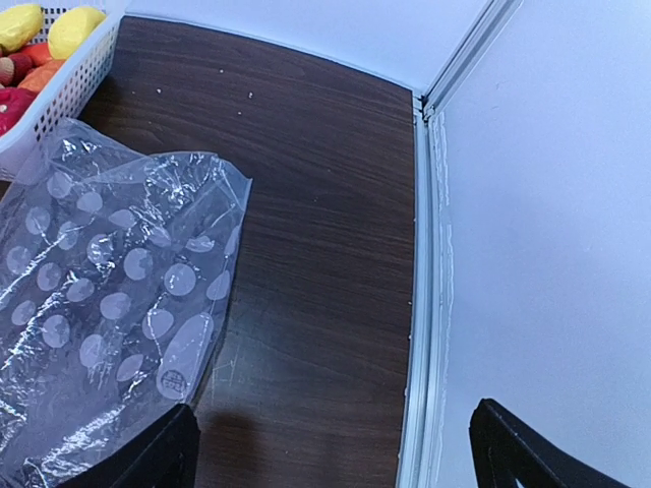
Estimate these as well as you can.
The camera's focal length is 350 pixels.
Input: Let me know the depth of the bag at pixel (112, 295).
(1) 22.8 centimeters
(2) 11.9 centimeters
Output: (1) 22.8 centimeters
Input: Is pixel (99, 332) nearer the camera than pixel (624, 340), or is it the reverse?
(1) pixel (624, 340)
(2) pixel (99, 332)
Output: (1) pixel (624, 340)
Input: Do you think pixel (299, 196) or pixel (154, 322) is closer to the camera?
(1) pixel (154, 322)
(2) pixel (299, 196)
Output: (1) pixel (154, 322)
Input: Range to pixel (274, 465)?
(1) 22.8 centimeters
(2) 13.2 centimeters
Output: (1) 22.8 centimeters
